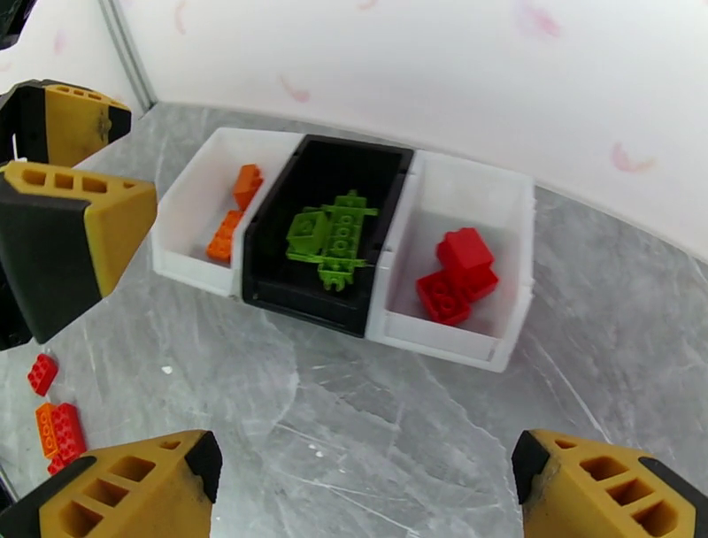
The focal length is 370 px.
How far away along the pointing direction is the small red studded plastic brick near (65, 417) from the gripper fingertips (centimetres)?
11.7 cm
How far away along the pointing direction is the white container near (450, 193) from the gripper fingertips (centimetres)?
31.0 cm
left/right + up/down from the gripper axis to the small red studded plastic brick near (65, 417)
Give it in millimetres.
left by 334 mm / down by 187 mm
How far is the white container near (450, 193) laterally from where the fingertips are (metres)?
right by 0.090 m
